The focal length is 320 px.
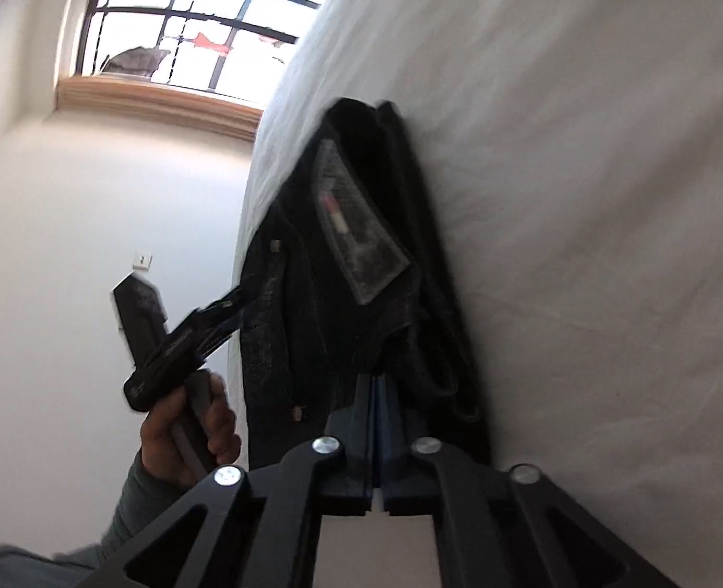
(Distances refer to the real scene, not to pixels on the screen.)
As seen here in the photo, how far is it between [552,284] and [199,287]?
1.703 m

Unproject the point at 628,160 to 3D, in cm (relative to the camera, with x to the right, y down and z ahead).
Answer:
(7.7, -3.9, 6.3)

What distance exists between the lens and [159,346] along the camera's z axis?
23.4 centimetres

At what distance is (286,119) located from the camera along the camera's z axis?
63.3cm

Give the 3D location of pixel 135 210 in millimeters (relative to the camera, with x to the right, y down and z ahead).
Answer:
(-1341, -493, 1524)

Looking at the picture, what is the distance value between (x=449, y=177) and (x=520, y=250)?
2.24 inches

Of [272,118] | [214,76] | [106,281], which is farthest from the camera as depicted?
[214,76]

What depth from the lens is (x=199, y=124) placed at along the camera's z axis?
2.082 m

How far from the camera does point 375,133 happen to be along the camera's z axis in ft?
0.553

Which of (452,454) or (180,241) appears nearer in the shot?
(452,454)

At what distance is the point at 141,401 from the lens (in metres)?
0.222

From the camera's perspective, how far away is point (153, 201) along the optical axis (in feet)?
5.316

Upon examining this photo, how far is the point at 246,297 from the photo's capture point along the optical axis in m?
0.267

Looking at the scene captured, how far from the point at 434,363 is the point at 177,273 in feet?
5.602

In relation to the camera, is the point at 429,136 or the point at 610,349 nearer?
the point at 610,349

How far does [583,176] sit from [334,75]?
433 millimetres

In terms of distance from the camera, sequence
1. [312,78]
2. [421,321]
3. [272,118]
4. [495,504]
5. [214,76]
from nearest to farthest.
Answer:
[495,504] < [421,321] < [312,78] < [272,118] < [214,76]

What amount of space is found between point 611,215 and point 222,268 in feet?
5.920

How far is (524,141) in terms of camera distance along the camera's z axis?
10.2 centimetres

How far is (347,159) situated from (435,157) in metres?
0.048

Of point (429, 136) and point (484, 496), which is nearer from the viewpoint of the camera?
point (484, 496)

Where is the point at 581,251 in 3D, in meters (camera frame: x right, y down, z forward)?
(0.066, -0.013, 0.080)

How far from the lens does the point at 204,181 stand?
1.923 m
